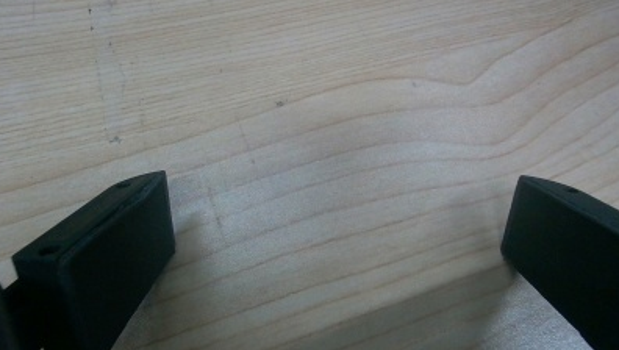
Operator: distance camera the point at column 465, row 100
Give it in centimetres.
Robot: Roughly 12.1 centimetres.
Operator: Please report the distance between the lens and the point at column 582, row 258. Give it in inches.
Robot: Depth: 2.7 inches.
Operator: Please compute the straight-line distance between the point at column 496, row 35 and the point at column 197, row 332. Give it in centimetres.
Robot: I'd say 14.8 centimetres.
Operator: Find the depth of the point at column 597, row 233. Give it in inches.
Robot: The depth is 2.5 inches.
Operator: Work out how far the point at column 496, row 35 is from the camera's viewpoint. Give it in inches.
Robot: 5.3 inches, roughly.
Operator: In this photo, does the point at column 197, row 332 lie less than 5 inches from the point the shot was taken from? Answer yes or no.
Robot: yes
